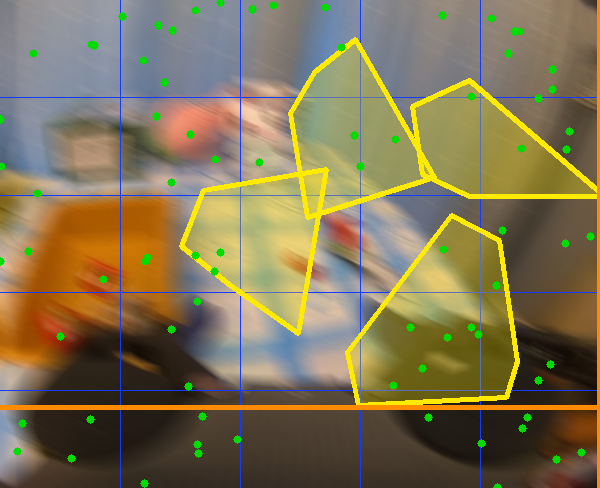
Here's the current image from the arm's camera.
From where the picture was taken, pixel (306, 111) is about 84.0 cm away.
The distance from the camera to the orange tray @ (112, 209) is 36.4 cm.
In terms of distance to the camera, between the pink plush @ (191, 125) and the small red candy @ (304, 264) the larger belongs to the pink plush.
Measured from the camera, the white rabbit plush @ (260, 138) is 55.4 cm away.
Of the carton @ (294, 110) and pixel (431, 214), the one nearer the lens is the carton @ (294, 110).
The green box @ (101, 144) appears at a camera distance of 45.9 cm.
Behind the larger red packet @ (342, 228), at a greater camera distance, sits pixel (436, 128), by 37.5 cm.
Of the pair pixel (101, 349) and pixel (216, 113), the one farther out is pixel (216, 113).
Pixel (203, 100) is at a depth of 79.4 cm.
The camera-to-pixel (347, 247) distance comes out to 46.7 cm.
